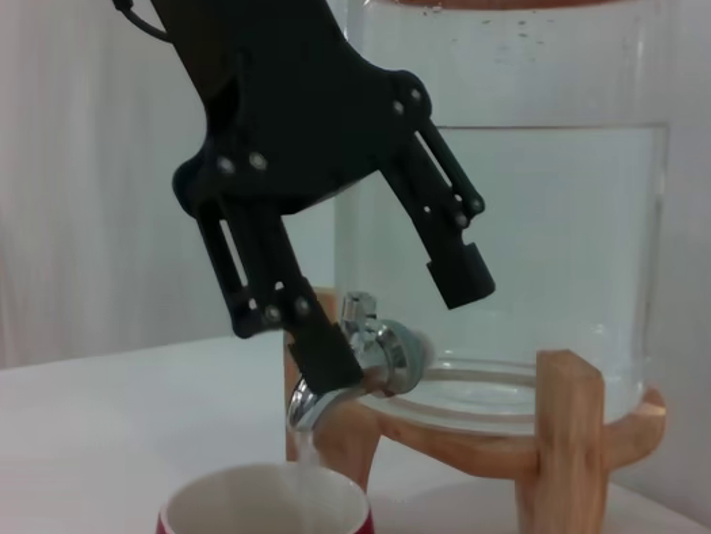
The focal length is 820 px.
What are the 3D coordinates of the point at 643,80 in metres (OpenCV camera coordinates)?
(0.119, -0.077, 0.343)

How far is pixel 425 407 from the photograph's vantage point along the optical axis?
0.378 m

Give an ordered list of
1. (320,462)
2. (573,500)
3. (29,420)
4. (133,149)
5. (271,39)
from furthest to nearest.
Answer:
1. (133,149)
2. (29,420)
3. (320,462)
4. (573,500)
5. (271,39)

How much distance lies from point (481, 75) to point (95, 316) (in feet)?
3.850

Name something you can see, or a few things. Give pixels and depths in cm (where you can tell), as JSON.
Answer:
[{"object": "glass jar", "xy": [515, 203]}, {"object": "faucet", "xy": [390, 358], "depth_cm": 36.5}]

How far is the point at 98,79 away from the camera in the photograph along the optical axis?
1244 millimetres

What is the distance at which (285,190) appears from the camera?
9.81 inches

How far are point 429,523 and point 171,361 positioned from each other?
390mm

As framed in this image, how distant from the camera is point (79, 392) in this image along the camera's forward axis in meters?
0.736

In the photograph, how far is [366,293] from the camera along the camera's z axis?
14.27 inches

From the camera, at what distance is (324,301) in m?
0.451

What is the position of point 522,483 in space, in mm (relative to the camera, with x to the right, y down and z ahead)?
(73, 95, 364)

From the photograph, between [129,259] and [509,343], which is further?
[129,259]

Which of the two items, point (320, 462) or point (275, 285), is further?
point (320, 462)

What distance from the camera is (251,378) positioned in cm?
78.3

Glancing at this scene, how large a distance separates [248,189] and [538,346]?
0.544 feet

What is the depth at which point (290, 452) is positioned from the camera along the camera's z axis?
18.55 inches

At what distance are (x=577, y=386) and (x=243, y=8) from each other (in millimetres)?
188
